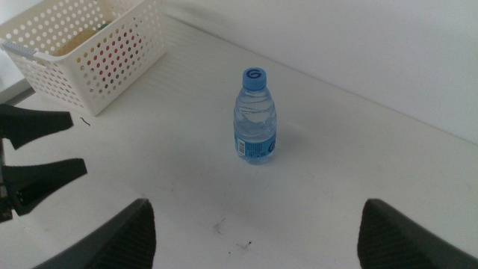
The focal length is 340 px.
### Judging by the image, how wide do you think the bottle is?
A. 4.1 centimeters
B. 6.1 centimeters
B

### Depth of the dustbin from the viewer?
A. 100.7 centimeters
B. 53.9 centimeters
B

